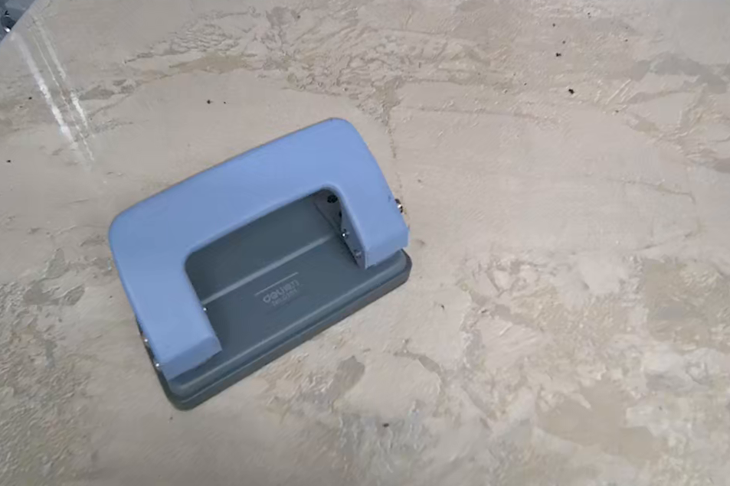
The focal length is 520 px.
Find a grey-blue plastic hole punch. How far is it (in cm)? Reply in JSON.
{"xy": [264, 248], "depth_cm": 20.3}
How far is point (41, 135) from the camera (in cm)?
27.5
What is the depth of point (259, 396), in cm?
18.4
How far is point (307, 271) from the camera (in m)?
0.20
